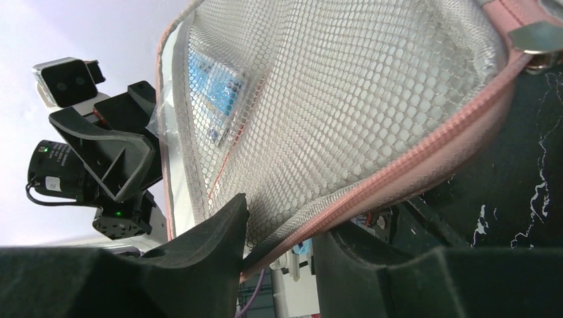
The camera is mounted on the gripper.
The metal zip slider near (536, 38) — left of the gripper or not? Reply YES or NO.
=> NO
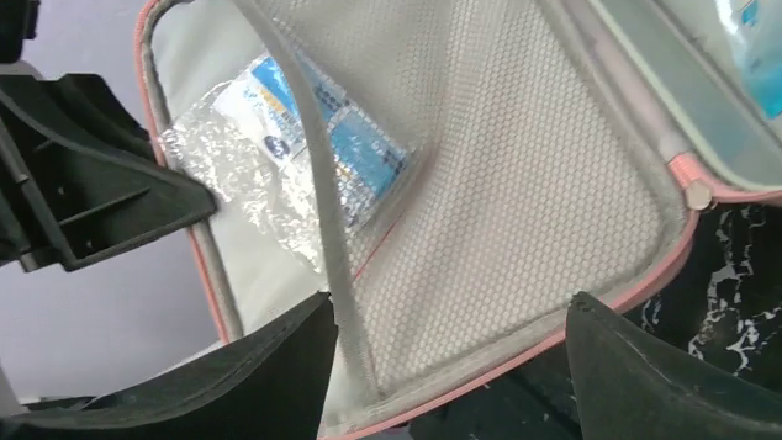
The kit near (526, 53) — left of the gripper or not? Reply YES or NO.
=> NO
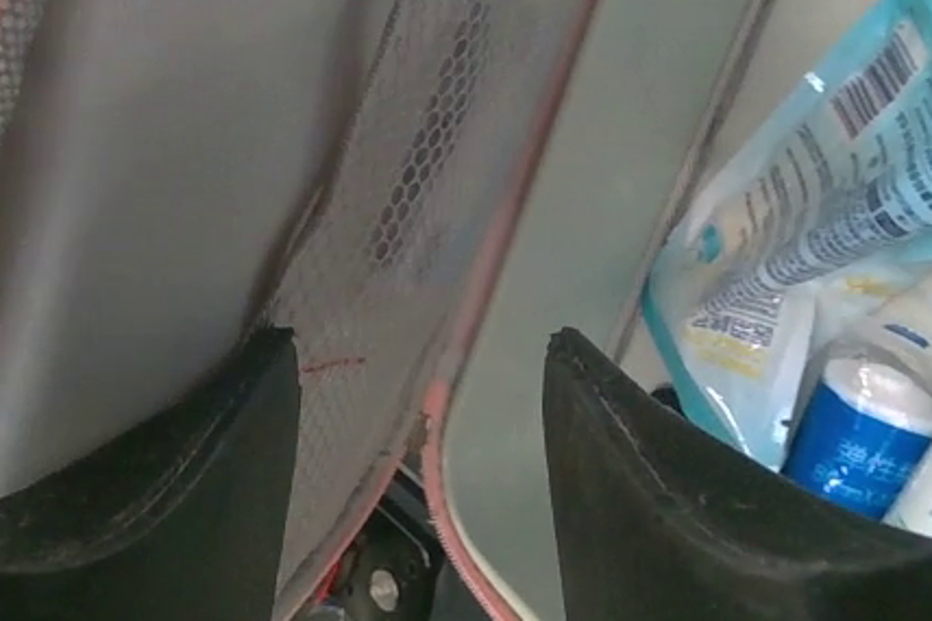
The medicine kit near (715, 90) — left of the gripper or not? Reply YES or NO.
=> NO
